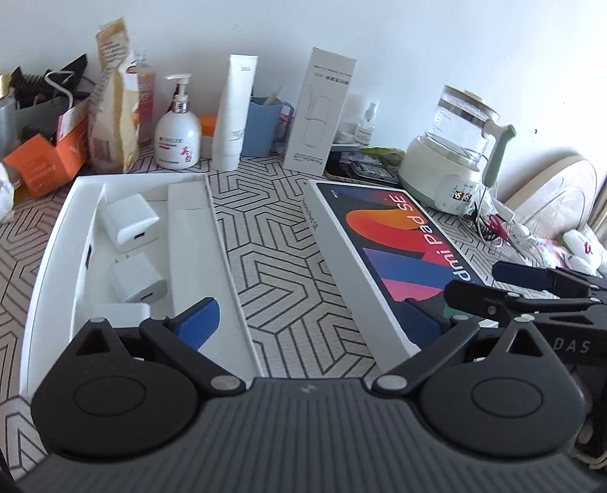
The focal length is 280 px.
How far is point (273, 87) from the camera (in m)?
0.48
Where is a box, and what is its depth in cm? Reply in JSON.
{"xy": [327, 77], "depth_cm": 39.3}
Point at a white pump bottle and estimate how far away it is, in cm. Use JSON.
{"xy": [178, 129], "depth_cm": 36.4}
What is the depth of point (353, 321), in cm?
26.4
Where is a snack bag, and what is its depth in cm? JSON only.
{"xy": [114, 98], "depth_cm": 24.9}
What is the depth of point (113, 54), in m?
0.25
